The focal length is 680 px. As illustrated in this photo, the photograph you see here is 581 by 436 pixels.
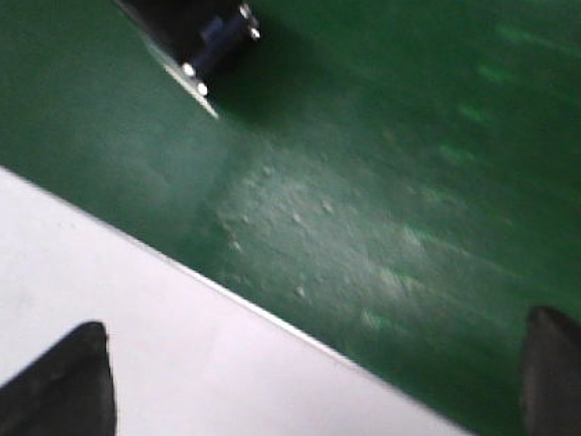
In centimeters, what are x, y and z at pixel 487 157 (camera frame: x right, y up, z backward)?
(6.5, 2.0, -22.0)

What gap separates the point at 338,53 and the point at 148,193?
81 millimetres

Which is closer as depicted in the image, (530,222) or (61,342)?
(61,342)

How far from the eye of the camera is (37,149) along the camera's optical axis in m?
0.238

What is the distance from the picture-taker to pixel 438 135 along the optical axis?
22.3 centimetres

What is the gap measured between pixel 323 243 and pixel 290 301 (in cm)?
2.1

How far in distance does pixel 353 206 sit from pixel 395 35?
0.062 m

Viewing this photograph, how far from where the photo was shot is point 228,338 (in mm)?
290

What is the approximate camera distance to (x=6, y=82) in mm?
244

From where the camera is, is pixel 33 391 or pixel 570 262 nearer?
pixel 33 391

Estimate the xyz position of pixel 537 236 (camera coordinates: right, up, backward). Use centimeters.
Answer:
(7.8, -0.6, -21.4)

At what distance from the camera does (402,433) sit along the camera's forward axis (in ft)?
0.904

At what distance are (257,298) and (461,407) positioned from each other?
7.1 centimetres

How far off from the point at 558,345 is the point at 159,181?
6.27 inches

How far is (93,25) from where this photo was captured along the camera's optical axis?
9.60 inches

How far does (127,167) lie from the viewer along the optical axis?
0.233 meters

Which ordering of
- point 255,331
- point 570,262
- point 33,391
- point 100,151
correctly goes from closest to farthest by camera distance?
point 33,391
point 570,262
point 100,151
point 255,331

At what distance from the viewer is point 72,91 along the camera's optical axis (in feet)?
0.788

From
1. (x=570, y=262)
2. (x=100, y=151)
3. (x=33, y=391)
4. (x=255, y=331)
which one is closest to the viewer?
(x=33, y=391)

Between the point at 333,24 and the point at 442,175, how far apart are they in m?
0.066

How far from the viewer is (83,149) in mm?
236

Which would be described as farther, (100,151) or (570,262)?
(100,151)

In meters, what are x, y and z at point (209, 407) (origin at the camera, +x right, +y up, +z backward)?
(-0.033, -0.078, -0.286)
